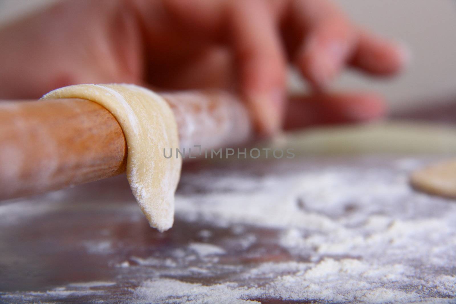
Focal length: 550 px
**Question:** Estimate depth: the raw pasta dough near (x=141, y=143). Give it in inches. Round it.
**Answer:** I'd say 7 in.

